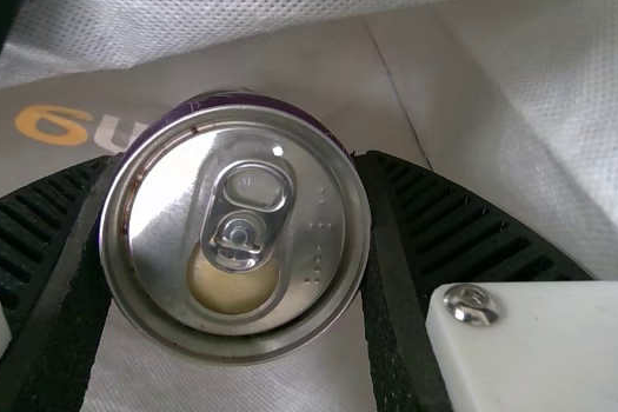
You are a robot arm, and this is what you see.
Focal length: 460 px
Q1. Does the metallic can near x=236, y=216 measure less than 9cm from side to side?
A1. yep

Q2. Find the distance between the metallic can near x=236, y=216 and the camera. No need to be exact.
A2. approx. 4in

